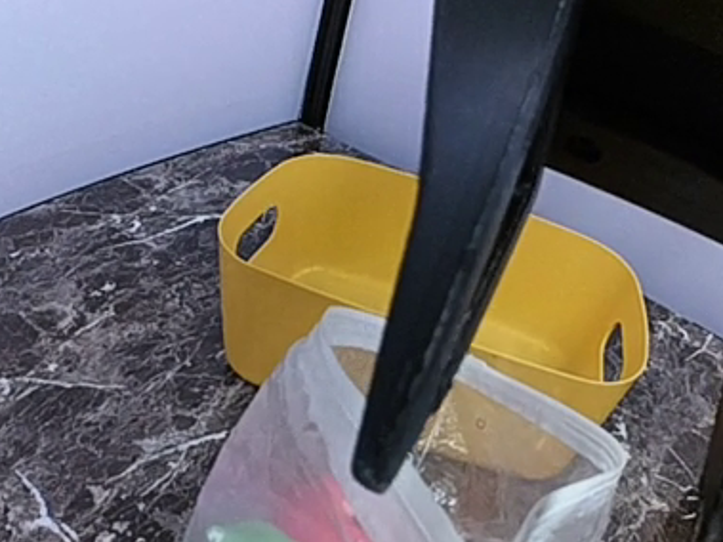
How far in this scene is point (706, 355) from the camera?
64.3cm

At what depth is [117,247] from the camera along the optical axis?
0.60 metres

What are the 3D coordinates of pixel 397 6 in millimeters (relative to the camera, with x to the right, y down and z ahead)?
(45, -381, 895)

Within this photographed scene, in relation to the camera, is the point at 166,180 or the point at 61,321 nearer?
the point at 61,321

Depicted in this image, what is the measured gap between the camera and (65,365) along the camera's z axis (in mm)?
464

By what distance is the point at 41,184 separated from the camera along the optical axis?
0.67 m

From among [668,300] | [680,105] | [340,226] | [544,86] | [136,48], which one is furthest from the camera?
[668,300]

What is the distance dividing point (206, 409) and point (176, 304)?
0.414 ft

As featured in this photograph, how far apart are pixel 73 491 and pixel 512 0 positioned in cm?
40.1

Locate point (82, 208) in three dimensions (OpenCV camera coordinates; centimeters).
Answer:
(-29.3, -6.9, 64.8)

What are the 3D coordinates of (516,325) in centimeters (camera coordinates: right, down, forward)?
(14.3, 5.0, 59.2)

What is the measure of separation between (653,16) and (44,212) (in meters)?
0.66

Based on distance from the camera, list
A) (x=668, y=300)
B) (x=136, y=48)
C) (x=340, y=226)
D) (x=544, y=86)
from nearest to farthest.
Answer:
(x=544, y=86) < (x=340, y=226) < (x=136, y=48) < (x=668, y=300)

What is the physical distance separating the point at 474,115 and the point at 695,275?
78.4 cm

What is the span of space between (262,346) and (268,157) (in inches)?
16.96

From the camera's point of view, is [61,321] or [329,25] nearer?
[61,321]

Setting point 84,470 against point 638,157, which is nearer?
point 638,157

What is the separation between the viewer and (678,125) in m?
0.10

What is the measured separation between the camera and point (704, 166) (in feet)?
0.34

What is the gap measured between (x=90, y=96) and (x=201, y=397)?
399 millimetres

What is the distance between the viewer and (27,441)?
0.40 m

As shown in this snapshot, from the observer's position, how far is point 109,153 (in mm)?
732

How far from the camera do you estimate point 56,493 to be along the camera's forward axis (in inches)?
14.57
